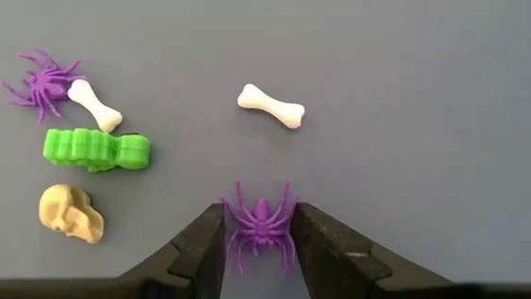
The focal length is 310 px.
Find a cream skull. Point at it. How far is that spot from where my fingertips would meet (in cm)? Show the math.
Where the fingertips would meet: pixel (262, 220), depth ≈ 10.9 cm
Cream skull: pixel (72, 212), depth ≈ 9.8 cm
Forward = object depth - fingertip depth = 9.8 - 10.9 = -1.1 cm
Right of the fingertips ≈ -6.2 cm
Down from the fingertips ≈ -0.4 cm
Straight-line distance = √(forward² + right² + down²) = √((-1.1)² + (-6.2)² + (-0.4)²) = 6.3 cm
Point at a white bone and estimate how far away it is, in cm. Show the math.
Location: (271, 106)
Edges: (240, 93), (301, 119)
Apparent size = √((301 - 240)² + (119 - 93)²) = 66 px
Actual size ≈ 2.3 cm
Distance = focal length · actual size / apparent size = 310 · 2.3 / 66 = 10.8 cm
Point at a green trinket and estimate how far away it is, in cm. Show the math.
Location: (95, 149)
Edges: (43, 144), (149, 157)
Apparent size = √((149 - 43)² + (157 - 144)²) = 107 px
Actual size ≈ 3.4 cm
Distance = focal length · actual size / apparent size = 310 · 3.4 / 107 = 9.9 cm
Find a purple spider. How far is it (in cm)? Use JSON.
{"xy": [260, 218], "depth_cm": 10.3}
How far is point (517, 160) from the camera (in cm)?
10.1
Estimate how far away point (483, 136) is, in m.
0.103
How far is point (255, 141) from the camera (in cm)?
10.8
